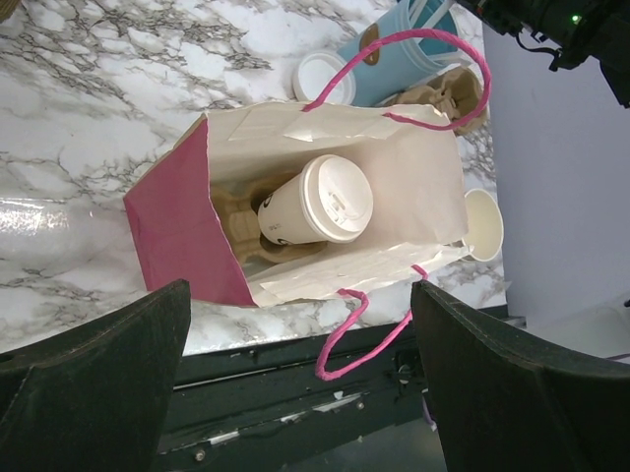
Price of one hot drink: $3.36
I'd like to know the distance between pixel (430, 427) and pixel (294, 125). Use inches.
23.2

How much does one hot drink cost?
$3.36

How much distance lies between the point located at (315, 202) and pixel (610, 450), point to point? Use inches.
12.4

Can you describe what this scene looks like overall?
An open paper bag with pink sides and pink handles lies on a white marble-patterned counter, with a lidded white paper cup in a cardboard carrier inside it. Around it are a loose white lid, a blue container and another pale cup. Dark gripper fingers show at the bottom of the view, above what looks like a dark drawer or cabinet front.

Which is farther from the spot the photo was taken from, pixel (614, 369) or the point located at (315, 202)?
point located at (315, 202)

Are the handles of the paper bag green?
No, they're pink.

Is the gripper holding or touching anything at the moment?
It doesn't appear to be holding anything.

